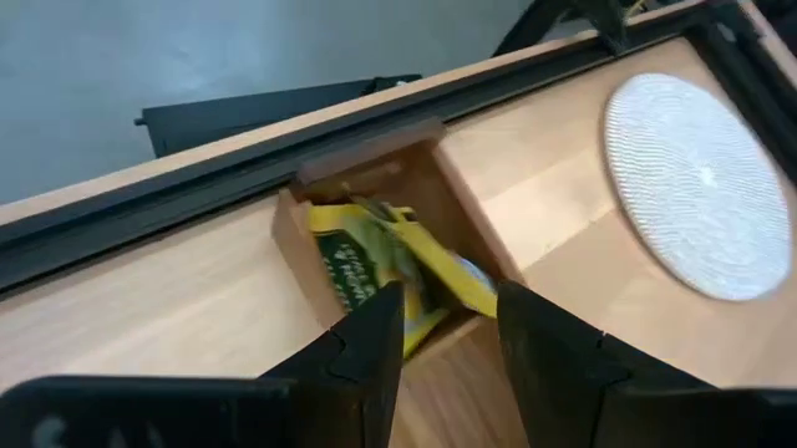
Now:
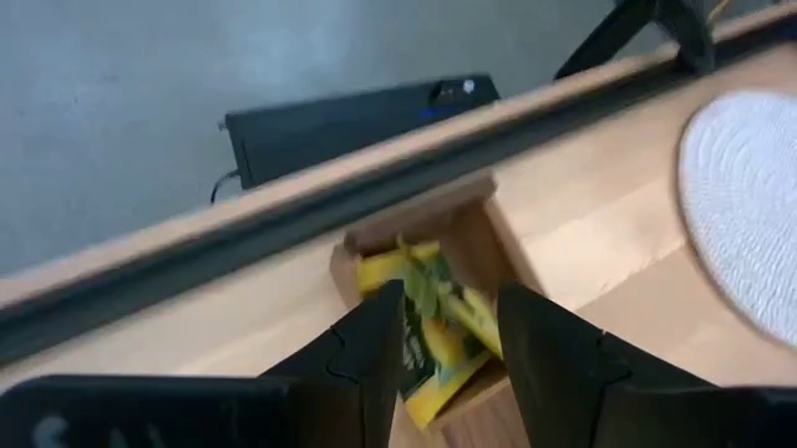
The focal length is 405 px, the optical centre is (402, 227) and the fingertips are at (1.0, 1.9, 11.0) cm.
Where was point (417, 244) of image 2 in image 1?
[368, 197]
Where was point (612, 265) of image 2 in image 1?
[555, 225]
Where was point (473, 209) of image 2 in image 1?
[424, 158]
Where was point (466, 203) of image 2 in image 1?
[414, 148]
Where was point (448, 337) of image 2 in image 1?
[406, 287]
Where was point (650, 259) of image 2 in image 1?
[587, 220]
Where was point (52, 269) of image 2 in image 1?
out of view
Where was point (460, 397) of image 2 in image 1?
[421, 348]
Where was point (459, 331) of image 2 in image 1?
[416, 284]
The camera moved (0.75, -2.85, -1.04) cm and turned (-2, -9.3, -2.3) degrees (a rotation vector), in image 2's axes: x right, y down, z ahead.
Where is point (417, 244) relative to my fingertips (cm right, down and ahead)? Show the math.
Same point in image 1: (368, 197)
Lens distortion: small
Corrected for the turn = (368, 197) rotated by (2, 9.3, 2.3) degrees = (435, 183)
Disparity in y = 183 - 244 = -61 px
Pixels from centre = 183 - 227 = -44 px
Depth = (focal length · move down - pixels from centre · move ahead) / disparity = (405 · (-2.85) - (-44) · (-1.04)) / (-61) = (-1154.25 - 45.76) / (-61) = -1200.01 / (-61) = 19.7 cm
Right of the camera = (x - centre x) · depth / focal length = (417 - 402) · 19.7 / 405 = 0.7 cm
Down from the camera = (y - centre y) · depth / focal length = (244 - 227) · 19.7 / 405 = 0.8 cm
From the fingertips = (right, down, depth) - fingertips = (0.7, 0.8, 19.7) - (1.0, 1.9, 11.0) = (-0.3, -1.1, 8.7) cm
Would closing now pinch that exact spot? no
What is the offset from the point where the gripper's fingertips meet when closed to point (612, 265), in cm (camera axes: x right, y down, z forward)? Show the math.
Same point in image 1: (555, 225)
Lens distortion: small
Corrected for the turn = (555, 225) rotated by (2, 9.3, 2.3) degrees = (636, 218)
Disparity in y = 218 - 265 = -47 px
Pixels from centre = 218 - 227 = -9 px
Depth = (focal length · move down - pixels from centre · move ahead) / disparity = (405 · (-2.85) - (-9) · (-1.04)) / (-47) = (-1154.25 - 9.36) / (-47) = -1163.61 / (-47) = 24.8 cm
Right of the camera = (x - centre x) · depth / focal length = (612 - 402) · 24.8 / 405 = 12.9 cm
Down from the camera = (y - centre y) · depth / focal length = (265 - 227) · 24.8 / 405 = 2.3 cm
From the fingertips = (right, down, depth) - fingertips = (12.9, 2.3, 24.8) - (1.0, 1.9, 11.0) = (11.9, 0.4, 13.8) cm
Would closing now pinch that exact spot? no
